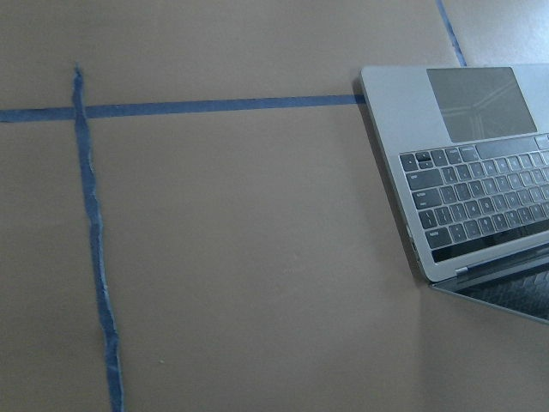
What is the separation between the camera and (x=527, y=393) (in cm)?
35.4

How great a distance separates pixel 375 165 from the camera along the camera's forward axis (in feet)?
1.20

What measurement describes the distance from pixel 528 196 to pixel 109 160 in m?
0.40

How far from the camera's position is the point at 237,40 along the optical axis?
35.1 cm

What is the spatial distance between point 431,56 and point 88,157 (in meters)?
0.36

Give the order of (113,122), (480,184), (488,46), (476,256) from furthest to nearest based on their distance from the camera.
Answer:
(488,46), (480,184), (476,256), (113,122)

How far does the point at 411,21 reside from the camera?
17.27 inches

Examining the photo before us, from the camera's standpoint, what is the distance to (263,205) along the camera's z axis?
316 millimetres

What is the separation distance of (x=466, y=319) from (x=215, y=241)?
233mm

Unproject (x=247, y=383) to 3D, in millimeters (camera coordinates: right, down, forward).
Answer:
(-19, 120, 274)

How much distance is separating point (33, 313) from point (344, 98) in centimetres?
30.1

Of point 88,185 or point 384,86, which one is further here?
point 384,86

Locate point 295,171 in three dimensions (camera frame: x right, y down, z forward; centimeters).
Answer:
(1.7, -3.1, 33.4)

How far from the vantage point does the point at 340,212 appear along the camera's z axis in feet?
1.11

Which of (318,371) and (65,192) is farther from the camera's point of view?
(318,371)

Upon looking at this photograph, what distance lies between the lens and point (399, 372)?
1.037ft

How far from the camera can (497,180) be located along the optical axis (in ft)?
1.33

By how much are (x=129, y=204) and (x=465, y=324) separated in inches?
11.72

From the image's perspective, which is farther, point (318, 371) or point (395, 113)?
point (395, 113)

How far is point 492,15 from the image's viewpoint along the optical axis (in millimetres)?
497

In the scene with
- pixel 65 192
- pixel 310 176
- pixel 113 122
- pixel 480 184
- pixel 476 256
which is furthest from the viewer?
pixel 480 184

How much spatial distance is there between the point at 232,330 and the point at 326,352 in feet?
0.24

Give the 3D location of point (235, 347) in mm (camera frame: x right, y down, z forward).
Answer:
(-27, 97, 278)
